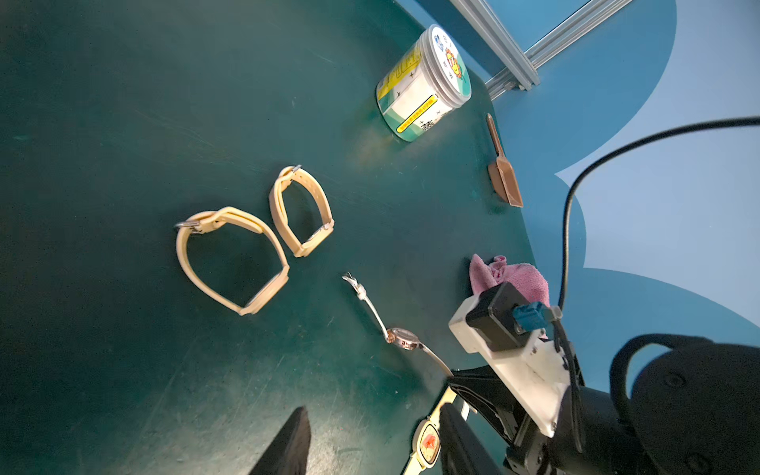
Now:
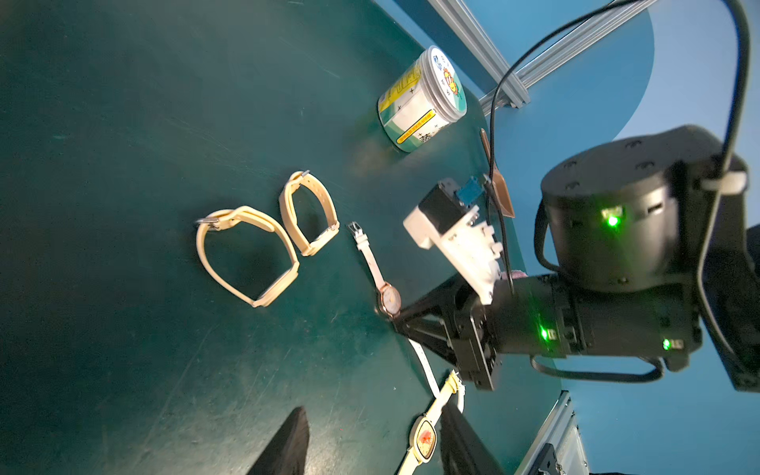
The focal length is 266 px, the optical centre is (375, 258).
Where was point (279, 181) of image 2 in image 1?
[268, 178]
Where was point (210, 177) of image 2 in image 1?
[192, 176]
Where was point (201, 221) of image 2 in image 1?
[181, 225]
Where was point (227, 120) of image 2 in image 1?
[209, 113]
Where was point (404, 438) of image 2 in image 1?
[407, 443]
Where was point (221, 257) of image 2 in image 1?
[204, 262]
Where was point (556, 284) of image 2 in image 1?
moved
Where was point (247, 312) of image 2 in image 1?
[235, 319]
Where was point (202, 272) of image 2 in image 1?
[184, 279]
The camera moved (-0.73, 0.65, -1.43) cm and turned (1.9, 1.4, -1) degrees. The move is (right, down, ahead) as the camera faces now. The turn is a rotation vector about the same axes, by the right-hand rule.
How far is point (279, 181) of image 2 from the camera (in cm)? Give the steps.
In image 1: (268, 178)
Lens distortion: small
Corrected for the turn = (268, 178) rotated by (-1.9, -1.4, 1) degrees = (263, 185)
Parallax in x = 263 - 279 = -16 px
Pixels from centre = 263 - 375 = -112 px
Depth = (focal length * move right - pixels from centre * move ahead) / parallax = (266 * (-0.73) - (-112) * (-1.43)) / (-16) = (-194.18 - 160.16) / (-16) = -354.34 / (-16) = 22.1 cm
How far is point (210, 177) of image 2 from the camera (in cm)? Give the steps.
In image 1: (192, 176)
Lens distortion: small
Corrected for the turn = (192, 176) rotated by (-1.9, -1.4, 1) degrees = (186, 181)
Parallax in x = 186 - 210 = -24 px
Pixels from centre = 186 - 375 = -189 px
Depth = (focal length * move right - pixels from centre * move ahead) / parallax = (266 * (-0.73) - (-189) * (-1.43)) / (-24) = (-194.18 - 270.27) / (-24) = -464.45 / (-24) = 19.4 cm
